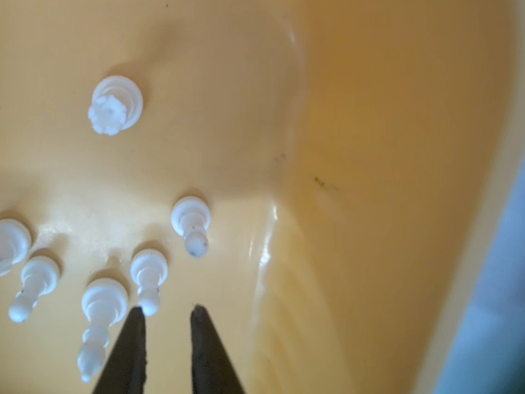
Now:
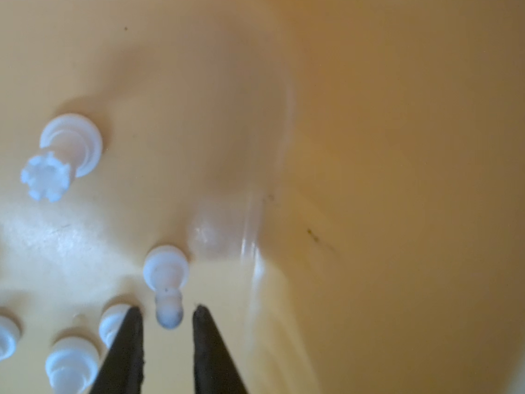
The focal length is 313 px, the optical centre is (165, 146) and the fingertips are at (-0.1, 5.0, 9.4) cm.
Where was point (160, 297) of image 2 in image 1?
[188, 233]
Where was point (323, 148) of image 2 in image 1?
[329, 105]
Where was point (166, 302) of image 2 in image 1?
[193, 236]
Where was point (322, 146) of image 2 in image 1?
[327, 103]
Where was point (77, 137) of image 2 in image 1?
[125, 93]
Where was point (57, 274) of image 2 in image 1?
[96, 219]
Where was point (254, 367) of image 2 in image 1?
[264, 315]
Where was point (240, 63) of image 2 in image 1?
[259, 35]
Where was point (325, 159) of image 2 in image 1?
[330, 113]
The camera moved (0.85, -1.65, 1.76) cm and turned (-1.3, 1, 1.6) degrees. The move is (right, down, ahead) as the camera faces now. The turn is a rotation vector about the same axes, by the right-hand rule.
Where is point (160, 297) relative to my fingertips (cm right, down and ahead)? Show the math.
In image 1: (188, 233)
Lens distortion: small
With the camera's turn undone = (188, 233) rotated by (1.3, -1, -1.6) degrees = (185, 225)
Disparity in y = 225 − 297 = -72 px
Pixels from centre = 225 − 146 = 79 px
Depth = (focal length × move down − pixels from centre × move ahead) / disparity = (313 × (-1.65) − 79 × 1.76) / (-72) = (-516.45 − 139.04) / (-72) = -655.49 / (-72) = 9.1 cm
Right of the camera ≈ -0.1 cm
Down from the camera ≈ 4.1 cm
Offset = (right, down, depth) − fingertips = (-0.1, 4.1, 9.1) − (-0.1, 5.0, 9.4) = (0.0, -0.9, -0.3) cm
If I closed now, would that point be between the fingertips? yes
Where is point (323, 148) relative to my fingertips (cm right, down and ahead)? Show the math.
In image 1: (329, 105)
Lens distortion: small
With the camera's turn undone = (329, 105) rotated by (1.3, -1, -1.6) degrees = (321, 94)
Disparity in y = 94 − 148 = -54 px
Pixels from centre = 94 − 146 = -52 px
Depth = (focal length × move down − pixels from centre × move ahead) / disparity = (313 × (-1.65) − (-52) × 1.76) / (-54) = (-516.45 − (-91.52)) / (-54) = -424.93 / (-54) = 7.9 cm
Right of the camera = (x − centre x) × depth / focal length = (323 − 165) × 7.9 / 313 = 4.0 cm
Down from the camera = (y − centre y) × depth / focal length = (148 − 146) × 7.9 / 313 = 0.1 cm
Offset = (right, down, depth) − fingertips = (4.0, 0.1, 7.9) − (-0.1, 5.0, 9.4) = (4.1, -4.9, -1.5) cm
If I closed now, would that point be between the fingertips? no
